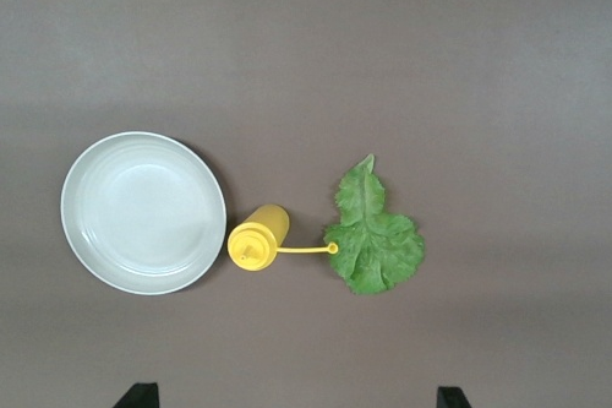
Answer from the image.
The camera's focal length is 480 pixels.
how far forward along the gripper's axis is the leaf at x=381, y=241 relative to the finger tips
0.420 m

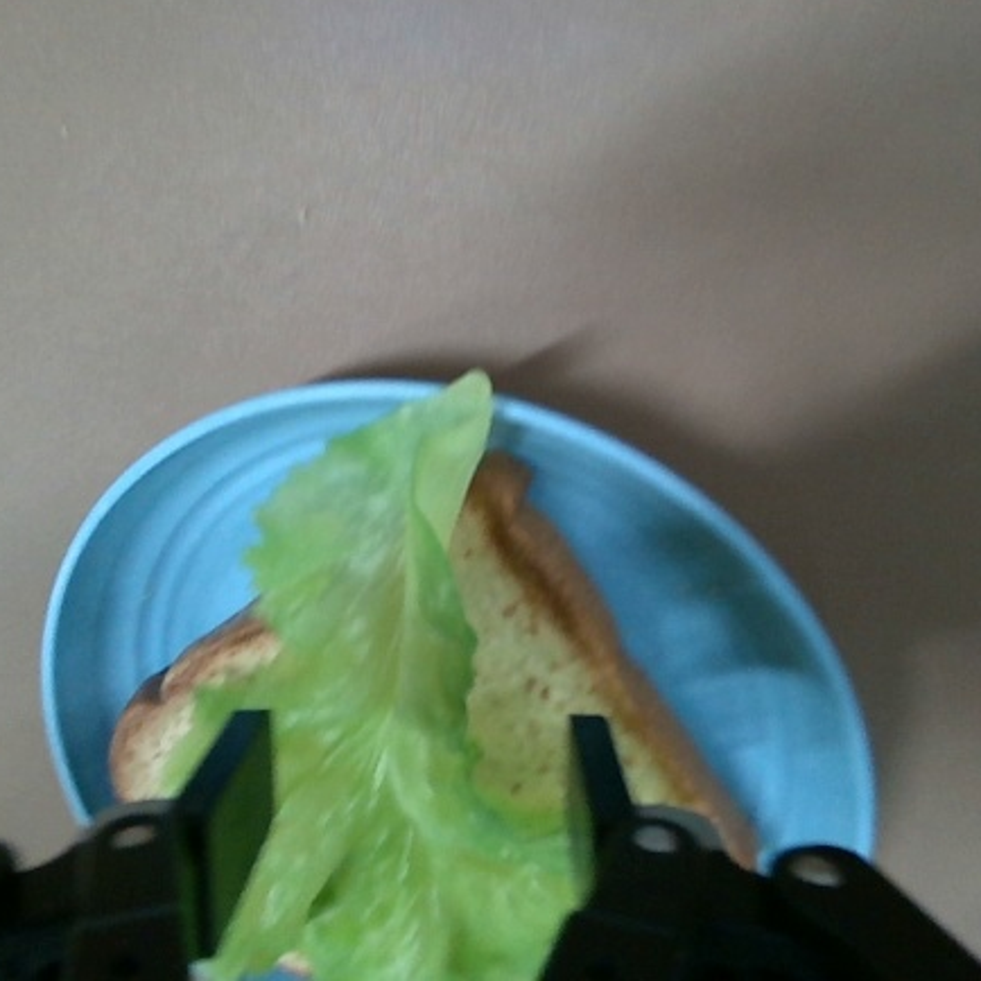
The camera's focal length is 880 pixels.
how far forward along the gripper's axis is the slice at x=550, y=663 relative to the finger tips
0.025 m

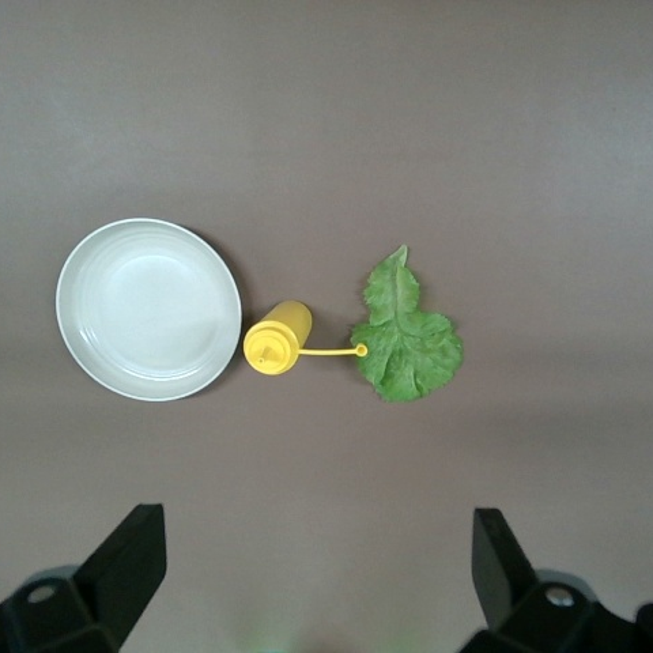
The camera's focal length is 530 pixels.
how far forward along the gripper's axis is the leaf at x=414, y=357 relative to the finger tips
0.421 m

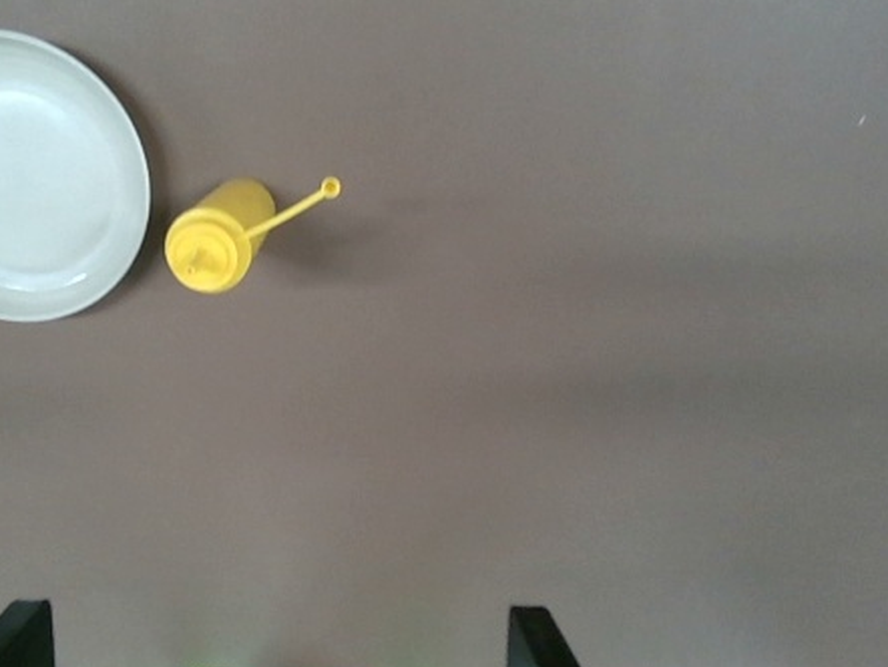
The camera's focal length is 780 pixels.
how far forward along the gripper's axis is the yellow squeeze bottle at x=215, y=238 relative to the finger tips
0.263 m

